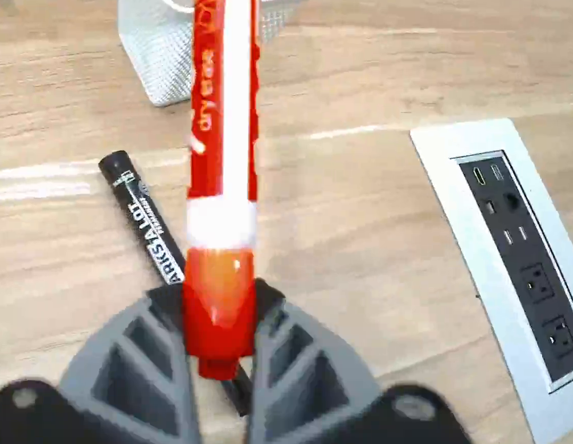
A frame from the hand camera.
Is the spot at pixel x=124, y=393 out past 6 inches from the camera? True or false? False.
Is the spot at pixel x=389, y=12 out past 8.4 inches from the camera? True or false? True.
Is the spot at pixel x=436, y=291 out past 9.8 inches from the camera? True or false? True.
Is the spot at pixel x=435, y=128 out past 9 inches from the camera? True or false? True.
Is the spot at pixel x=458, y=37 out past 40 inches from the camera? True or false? False.
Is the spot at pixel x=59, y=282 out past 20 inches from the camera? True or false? False.
